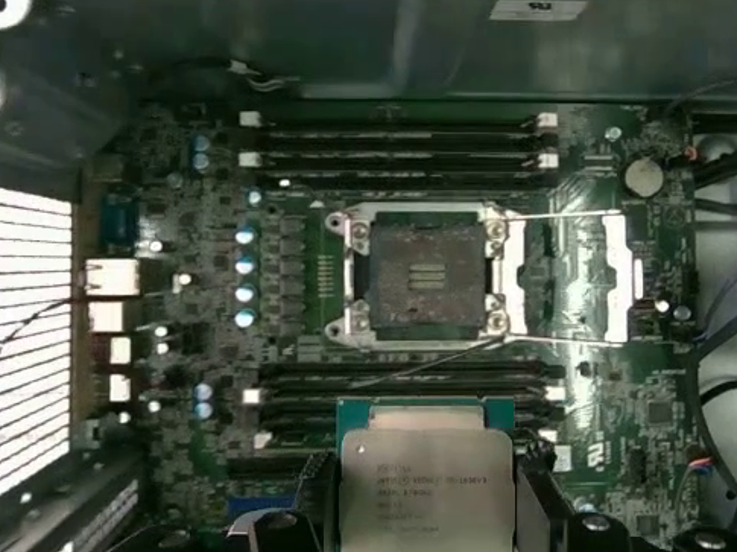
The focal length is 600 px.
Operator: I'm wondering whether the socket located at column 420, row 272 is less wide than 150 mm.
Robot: Yes.
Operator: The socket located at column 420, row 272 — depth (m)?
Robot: It's roughly 0.309 m from the lens.
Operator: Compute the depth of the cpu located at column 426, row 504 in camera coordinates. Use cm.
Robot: The cpu located at column 426, row 504 sits about 14.8 cm away.
